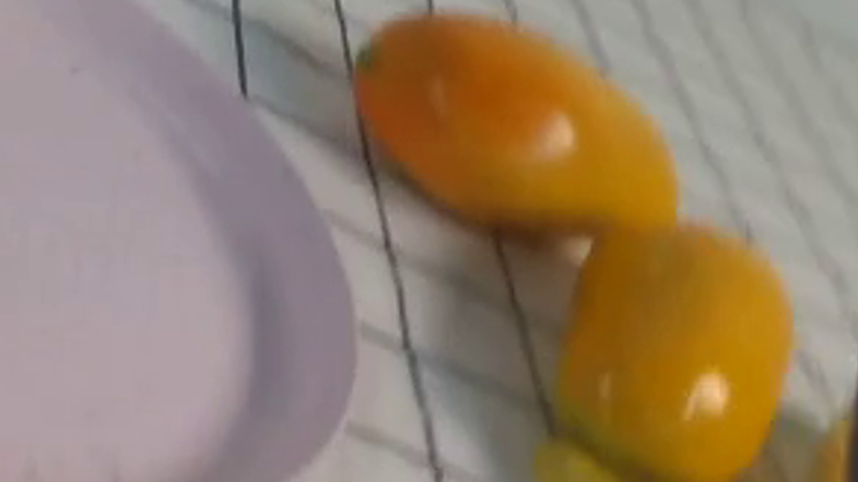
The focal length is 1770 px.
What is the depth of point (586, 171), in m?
0.495
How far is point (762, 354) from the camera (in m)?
0.460
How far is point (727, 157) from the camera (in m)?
0.658
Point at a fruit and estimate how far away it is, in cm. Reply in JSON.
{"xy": [495, 119], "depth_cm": 48.6}
